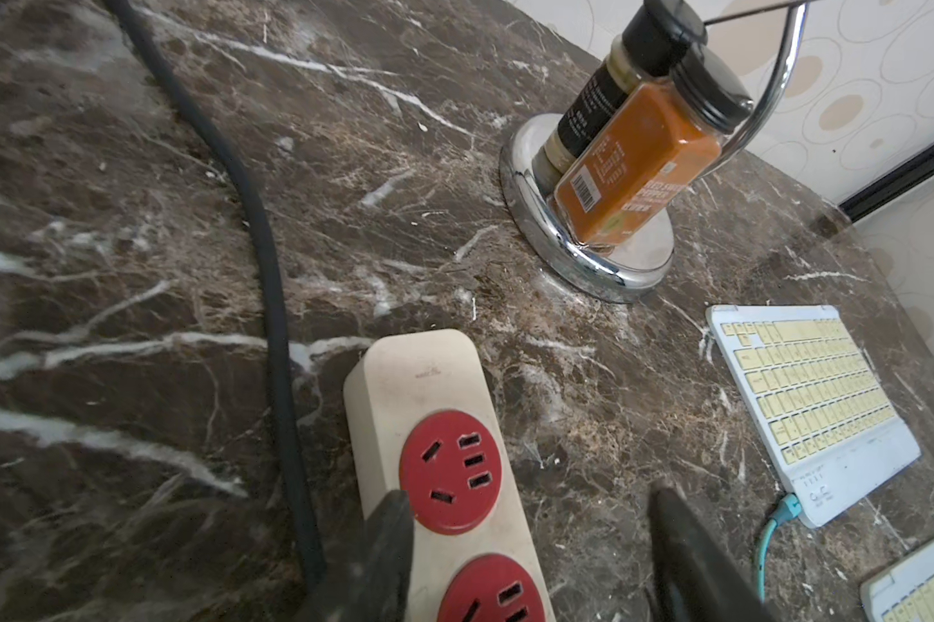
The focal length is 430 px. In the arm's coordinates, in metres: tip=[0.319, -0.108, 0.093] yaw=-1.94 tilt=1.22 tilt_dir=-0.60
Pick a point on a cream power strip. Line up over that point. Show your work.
Cream power strip: at (423, 422)
Spot straight below the gripper: (431, 549)
Error right in the picture ≈ -0.008 m
Error up in the picture ≈ 0.034 m
Picture right, in the arm's axes = (cos(yaw), sin(yaw)) = (cos(-1.94), sin(-1.94)) = (-0.361, -0.933)
Picture up, in the arm's axes = (-sin(yaw), cos(yaw)) = (0.933, -0.361)
Move = error right · picture right + error up · picture up = -0.008 · (-0.361, -0.933) + 0.034 · (0.933, -0.361) = (0.035, -0.005) m
Goal = tip + move = (0.319, -0.108) + (0.035, -0.005) = (0.354, -0.113) m
Distance to move = √(0.035² + (-0.005)²) = 0.035 m
Lined up before moving (within 0.02 m)? 0.035 ≥ 0.02, so no
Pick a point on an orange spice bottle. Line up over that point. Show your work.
Orange spice bottle: at (655, 146)
Spot straight below the gripper: (431, 549)
Error right in the picture ≈ 0.065 m
Error up in the picture ≈ 0.154 m
Picture right, in the arm's axes = (cos(yaw), sin(yaw)) = (cos(-1.94), sin(-1.94)) = (-0.361, -0.933)
Picture up, in the arm's axes = (-sin(yaw), cos(yaw)) = (0.933, -0.361)
Move = error right · picture right + error up · picture up = 0.065 · (-0.361, -0.933) + 0.154 · (0.933, -0.361) = (0.120, -0.116) m
Goal = tip + move = (0.319, -0.108) + (0.120, -0.116) = (0.439, -0.224) m
Distance to move = √(0.120² + (-0.116)²) = 0.167 m
Lined up before moving (within 0.02 m)? 0.167 ≥ 0.02, so no
